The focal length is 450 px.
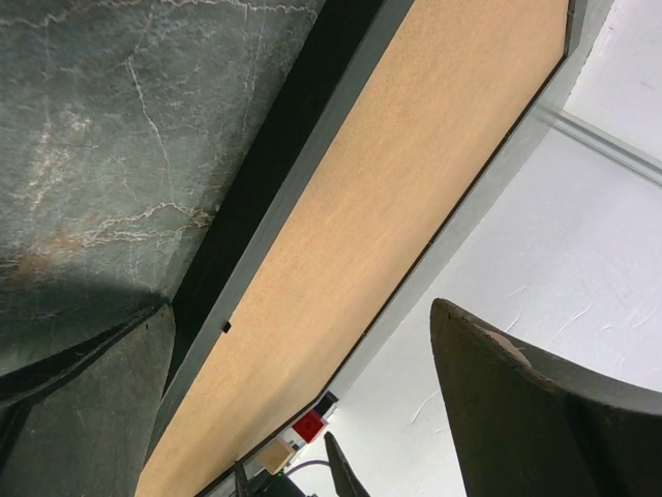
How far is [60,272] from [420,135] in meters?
0.189

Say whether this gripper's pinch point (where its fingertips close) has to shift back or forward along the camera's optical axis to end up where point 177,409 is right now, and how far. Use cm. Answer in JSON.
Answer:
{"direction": "forward", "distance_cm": 2.8}

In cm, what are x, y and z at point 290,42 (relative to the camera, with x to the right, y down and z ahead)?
(-1.1, -5.3, 11.5)

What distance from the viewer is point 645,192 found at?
825mm

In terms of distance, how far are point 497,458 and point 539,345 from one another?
0.853 metres

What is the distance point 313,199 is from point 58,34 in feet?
0.380

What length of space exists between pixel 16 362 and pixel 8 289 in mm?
27

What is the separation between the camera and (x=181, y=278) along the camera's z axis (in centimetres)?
14.3

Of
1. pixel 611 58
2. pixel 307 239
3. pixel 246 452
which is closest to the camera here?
pixel 307 239

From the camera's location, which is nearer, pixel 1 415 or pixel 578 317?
pixel 1 415

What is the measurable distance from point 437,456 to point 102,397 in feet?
3.046

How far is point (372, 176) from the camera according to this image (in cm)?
21.9

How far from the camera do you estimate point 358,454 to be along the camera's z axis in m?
0.944

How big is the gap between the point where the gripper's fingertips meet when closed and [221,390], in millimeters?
113

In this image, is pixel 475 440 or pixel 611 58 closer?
pixel 475 440

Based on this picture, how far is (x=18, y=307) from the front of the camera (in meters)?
0.097

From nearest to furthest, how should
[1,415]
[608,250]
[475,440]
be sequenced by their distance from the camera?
1. [1,415]
2. [475,440]
3. [608,250]

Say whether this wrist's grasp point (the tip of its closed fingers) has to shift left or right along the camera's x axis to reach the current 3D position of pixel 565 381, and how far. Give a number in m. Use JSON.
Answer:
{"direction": "right", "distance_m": 0.052}

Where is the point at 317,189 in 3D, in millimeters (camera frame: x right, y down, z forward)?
(-6, -23, 175)

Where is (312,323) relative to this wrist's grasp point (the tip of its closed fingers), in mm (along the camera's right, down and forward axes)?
(-2, 32, 155)

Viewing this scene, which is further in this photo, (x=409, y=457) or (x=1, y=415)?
(x=409, y=457)

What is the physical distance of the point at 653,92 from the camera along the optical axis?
0.638 metres

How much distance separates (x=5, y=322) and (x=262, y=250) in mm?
75

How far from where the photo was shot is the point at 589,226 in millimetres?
848

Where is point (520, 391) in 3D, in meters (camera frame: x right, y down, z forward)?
(0.035, 0.026, 0.084)

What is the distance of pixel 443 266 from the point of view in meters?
0.854

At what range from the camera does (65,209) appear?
0.091 metres
